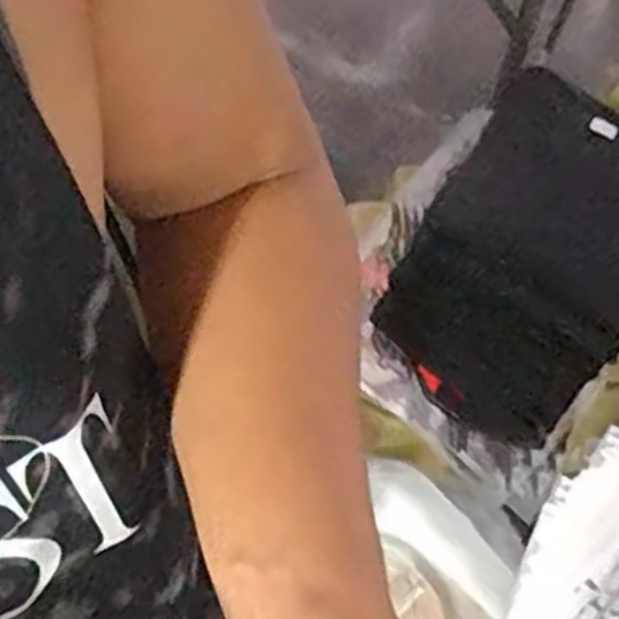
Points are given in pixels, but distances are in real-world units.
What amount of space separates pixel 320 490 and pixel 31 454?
0.308 feet

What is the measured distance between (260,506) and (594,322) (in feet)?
2.128

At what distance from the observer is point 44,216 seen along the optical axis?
220 millimetres

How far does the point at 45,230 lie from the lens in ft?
0.731

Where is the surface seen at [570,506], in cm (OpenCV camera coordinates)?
(18.1, 13.7, 59.7)

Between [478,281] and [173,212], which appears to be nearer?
[173,212]

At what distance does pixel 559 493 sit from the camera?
60.4 cm

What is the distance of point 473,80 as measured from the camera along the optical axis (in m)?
1.725

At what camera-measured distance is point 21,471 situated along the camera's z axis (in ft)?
0.870

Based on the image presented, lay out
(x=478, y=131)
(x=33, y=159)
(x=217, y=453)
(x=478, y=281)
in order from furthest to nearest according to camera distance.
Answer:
(x=478, y=131) > (x=478, y=281) > (x=217, y=453) > (x=33, y=159)

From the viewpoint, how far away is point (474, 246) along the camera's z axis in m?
0.940

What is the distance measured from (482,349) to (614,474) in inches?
12.14

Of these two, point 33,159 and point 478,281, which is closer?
point 33,159

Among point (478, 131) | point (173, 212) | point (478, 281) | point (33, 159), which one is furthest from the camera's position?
point (478, 131)

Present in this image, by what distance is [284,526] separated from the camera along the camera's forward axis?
28.0 centimetres

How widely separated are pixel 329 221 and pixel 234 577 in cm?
14.8

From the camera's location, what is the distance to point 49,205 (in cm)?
22.0

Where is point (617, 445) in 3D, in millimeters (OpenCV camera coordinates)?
(222, 98, 624)

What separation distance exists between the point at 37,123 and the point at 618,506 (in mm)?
509

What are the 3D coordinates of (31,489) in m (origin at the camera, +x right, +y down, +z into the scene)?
(-0.090, 0.058, 0.276)

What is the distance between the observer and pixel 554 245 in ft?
3.065

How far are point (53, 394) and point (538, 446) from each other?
0.732 metres

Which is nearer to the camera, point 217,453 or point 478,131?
point 217,453
